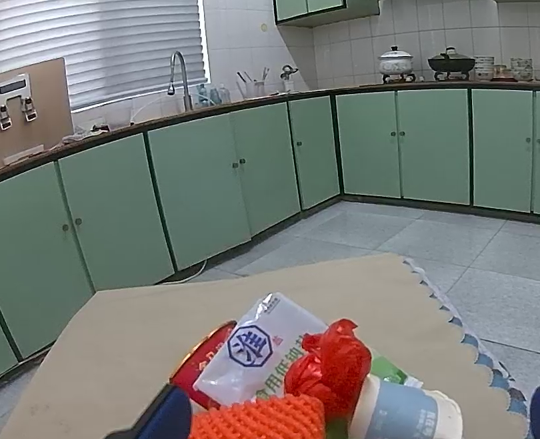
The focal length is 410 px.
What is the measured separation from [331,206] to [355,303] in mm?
2322

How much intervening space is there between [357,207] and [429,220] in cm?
56.0

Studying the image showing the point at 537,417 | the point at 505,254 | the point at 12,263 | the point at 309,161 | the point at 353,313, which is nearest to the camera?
the point at 537,417

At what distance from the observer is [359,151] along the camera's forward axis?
8.743 feet

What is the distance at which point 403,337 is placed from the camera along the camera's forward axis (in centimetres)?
42.8

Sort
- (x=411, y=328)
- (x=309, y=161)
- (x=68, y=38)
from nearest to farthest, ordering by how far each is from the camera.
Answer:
(x=411, y=328), (x=68, y=38), (x=309, y=161)

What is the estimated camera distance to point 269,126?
2.313 metres

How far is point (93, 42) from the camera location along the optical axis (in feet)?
6.700

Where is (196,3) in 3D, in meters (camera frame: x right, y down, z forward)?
(-0.562, -1.446, 2.466)

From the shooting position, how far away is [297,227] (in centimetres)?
249.2

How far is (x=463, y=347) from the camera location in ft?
1.246

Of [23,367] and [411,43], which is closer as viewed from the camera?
[23,367]

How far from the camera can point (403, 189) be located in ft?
8.250

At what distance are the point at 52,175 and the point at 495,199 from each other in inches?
88.17

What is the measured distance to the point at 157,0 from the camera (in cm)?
226.7

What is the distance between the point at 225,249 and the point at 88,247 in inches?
30.16

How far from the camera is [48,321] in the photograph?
5.036ft

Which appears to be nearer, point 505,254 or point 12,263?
point 12,263

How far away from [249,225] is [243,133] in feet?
1.667

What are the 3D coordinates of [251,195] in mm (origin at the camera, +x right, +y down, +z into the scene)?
(-104, -132, 2280)

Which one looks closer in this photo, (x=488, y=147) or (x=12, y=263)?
(x=12, y=263)

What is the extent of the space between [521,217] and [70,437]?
231.6cm

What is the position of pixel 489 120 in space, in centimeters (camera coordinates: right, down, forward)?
(115.8, -58.1, 197.0)
